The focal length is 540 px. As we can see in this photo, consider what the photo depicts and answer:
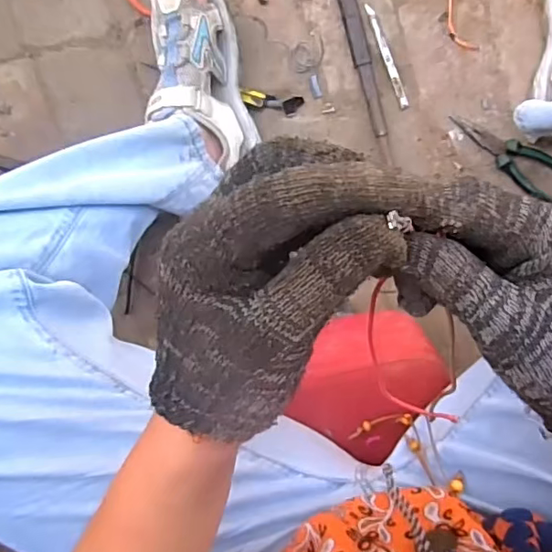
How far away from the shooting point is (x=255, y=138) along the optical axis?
27.63 inches

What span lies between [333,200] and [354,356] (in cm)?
39.7

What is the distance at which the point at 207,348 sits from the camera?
0.203 m

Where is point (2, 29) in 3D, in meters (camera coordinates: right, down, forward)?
(-0.334, -0.308, 0.747)

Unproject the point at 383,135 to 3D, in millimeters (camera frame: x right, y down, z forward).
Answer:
(147, -185, 706)

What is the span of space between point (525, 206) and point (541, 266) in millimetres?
26

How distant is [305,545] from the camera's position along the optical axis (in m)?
0.378

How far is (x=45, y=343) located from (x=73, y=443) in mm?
71

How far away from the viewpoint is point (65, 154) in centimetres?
52.4

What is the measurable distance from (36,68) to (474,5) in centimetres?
57.4

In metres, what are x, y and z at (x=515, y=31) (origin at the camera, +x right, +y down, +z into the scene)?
(0.323, -0.325, 0.687)

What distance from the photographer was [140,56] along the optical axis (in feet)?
2.437

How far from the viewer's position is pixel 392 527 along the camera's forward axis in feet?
1.227

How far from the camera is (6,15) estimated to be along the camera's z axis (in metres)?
0.744

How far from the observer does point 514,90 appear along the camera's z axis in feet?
2.288

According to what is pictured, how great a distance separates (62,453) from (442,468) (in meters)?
0.289

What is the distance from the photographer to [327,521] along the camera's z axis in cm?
37.1
